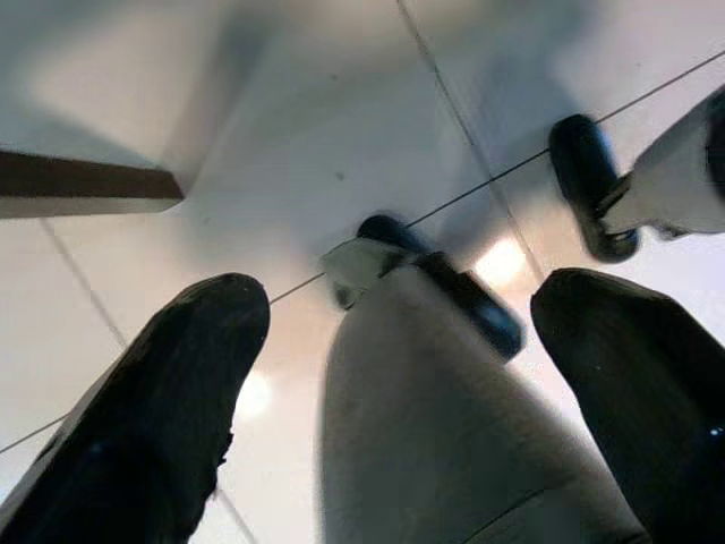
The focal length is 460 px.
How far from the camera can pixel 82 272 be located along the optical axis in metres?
0.609

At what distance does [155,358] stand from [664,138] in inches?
15.91

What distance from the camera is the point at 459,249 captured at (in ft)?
1.960

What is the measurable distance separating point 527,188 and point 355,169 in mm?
218

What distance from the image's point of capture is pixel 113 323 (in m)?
0.617

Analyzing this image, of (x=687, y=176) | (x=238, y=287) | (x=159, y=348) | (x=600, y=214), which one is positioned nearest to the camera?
(x=159, y=348)

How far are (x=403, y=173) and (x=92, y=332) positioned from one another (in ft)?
1.527

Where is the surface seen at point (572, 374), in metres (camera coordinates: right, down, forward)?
(0.040, 0.020, 0.091)

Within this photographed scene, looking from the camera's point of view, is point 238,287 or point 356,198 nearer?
point 238,287

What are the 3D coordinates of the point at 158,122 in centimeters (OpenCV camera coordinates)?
(-25.9, -18.8, 57.1)

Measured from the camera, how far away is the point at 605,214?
54.2cm

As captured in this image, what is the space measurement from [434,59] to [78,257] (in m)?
0.520

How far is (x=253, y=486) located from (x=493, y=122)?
0.584 metres

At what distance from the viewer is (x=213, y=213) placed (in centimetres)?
58.6

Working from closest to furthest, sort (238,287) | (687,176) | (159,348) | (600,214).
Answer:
1. (159,348)
2. (238,287)
3. (687,176)
4. (600,214)

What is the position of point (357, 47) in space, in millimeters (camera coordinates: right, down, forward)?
(-12, -272, 550)

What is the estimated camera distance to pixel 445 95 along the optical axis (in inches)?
22.15

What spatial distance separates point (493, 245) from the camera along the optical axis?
59.5cm

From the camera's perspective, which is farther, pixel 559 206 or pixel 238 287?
pixel 559 206

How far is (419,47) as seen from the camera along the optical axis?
21.74 inches

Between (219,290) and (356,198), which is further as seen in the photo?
(356,198)

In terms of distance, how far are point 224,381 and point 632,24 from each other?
659 mm

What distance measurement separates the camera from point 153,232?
594 mm
